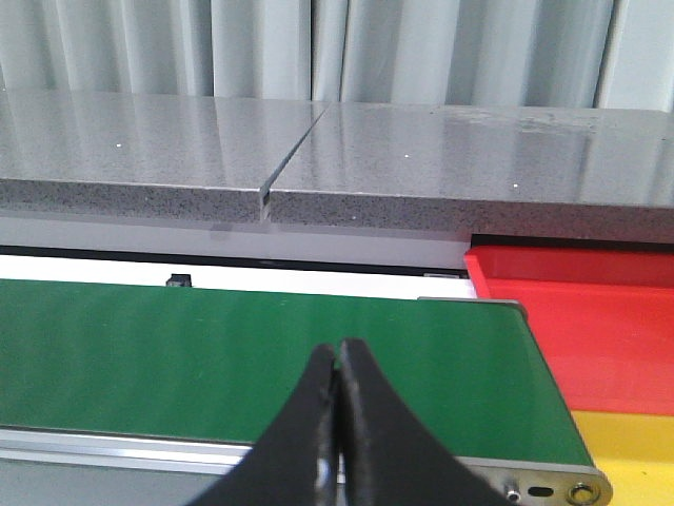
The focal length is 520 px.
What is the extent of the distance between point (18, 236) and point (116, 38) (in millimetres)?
685

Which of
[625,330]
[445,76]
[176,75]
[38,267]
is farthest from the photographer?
[176,75]

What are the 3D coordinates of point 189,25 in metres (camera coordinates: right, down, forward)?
(-0.299, -0.443, 1.077)

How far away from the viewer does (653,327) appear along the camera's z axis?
1.610 feet

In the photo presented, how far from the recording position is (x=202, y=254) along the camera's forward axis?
596 mm

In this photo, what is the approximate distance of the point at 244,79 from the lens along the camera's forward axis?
3.700ft

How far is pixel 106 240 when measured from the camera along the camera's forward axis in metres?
0.599

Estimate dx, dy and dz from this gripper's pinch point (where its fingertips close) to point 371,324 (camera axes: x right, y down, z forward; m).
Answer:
(0.023, 0.025, 0.241)

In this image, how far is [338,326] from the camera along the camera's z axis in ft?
1.161

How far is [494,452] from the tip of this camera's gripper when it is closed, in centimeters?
17.3

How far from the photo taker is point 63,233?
598 millimetres

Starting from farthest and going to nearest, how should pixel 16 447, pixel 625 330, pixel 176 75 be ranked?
1. pixel 176 75
2. pixel 625 330
3. pixel 16 447

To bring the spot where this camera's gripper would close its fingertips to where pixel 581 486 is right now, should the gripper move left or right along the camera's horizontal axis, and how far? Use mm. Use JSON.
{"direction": "right", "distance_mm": 114}

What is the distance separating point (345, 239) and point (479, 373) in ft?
0.922

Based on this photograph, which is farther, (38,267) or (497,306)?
(38,267)

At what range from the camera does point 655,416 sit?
1.087 feet

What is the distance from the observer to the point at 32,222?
1.951ft

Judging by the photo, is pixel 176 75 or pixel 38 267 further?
pixel 176 75

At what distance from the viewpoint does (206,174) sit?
0.587 metres

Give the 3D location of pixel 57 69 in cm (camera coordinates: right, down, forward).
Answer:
(-62.4, -38.7, 118.0)

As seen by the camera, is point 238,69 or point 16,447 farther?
point 238,69

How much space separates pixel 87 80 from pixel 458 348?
3.699 feet

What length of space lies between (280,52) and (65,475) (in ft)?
3.098

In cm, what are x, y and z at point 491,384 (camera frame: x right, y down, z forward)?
(9.1, 8.3, 30.3)

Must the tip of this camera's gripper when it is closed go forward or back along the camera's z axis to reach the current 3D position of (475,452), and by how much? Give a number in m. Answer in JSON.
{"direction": "forward", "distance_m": 0.139}

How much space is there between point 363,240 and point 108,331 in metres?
0.294

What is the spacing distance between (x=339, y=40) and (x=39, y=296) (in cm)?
83.7
